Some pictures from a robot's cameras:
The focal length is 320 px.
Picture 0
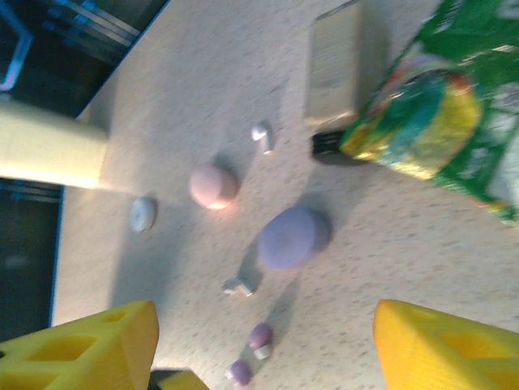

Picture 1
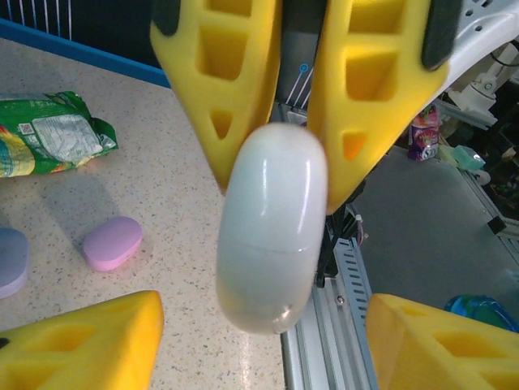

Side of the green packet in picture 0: right.
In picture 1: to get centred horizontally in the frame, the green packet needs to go right.
